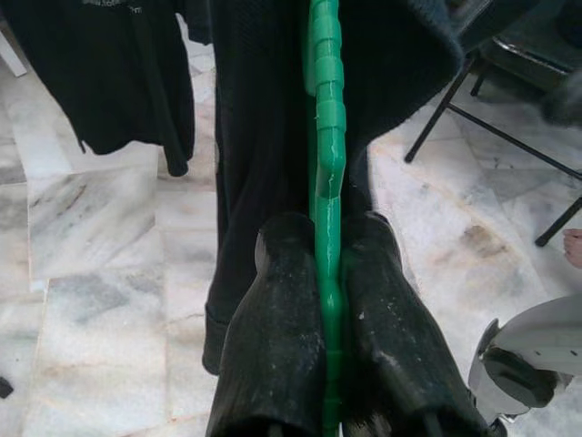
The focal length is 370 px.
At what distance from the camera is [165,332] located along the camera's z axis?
775 millimetres

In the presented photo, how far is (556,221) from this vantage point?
0.91m

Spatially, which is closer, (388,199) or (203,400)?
(203,400)

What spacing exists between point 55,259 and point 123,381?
13.23 inches

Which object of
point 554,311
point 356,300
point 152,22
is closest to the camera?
point 356,300

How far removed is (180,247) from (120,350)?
0.26 m

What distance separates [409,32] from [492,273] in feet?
3.13

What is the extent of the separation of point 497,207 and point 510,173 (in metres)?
0.14

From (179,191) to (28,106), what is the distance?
0.57m

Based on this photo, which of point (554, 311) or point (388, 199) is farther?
point (388, 199)

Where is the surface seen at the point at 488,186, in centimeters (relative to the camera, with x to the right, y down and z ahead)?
(55.5, -9.9, 101.9)

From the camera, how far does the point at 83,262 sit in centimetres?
84.0

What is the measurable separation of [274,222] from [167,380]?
764mm

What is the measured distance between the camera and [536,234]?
94.6 centimetres

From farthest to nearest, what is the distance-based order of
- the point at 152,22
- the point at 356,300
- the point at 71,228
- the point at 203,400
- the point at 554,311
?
the point at 71,228 → the point at 203,400 → the point at 152,22 → the point at 554,311 → the point at 356,300

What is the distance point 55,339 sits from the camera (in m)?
0.75

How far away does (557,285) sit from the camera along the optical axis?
2.891 feet

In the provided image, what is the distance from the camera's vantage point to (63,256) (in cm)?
84.5

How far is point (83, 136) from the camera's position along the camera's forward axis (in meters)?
0.86

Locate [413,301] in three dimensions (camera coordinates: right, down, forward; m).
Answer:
(0.021, 0.014, 0.061)

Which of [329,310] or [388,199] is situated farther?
[388,199]

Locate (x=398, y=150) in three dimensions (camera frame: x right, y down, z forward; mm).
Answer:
(316, -209, 1073)

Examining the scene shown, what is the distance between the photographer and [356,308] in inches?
2.39
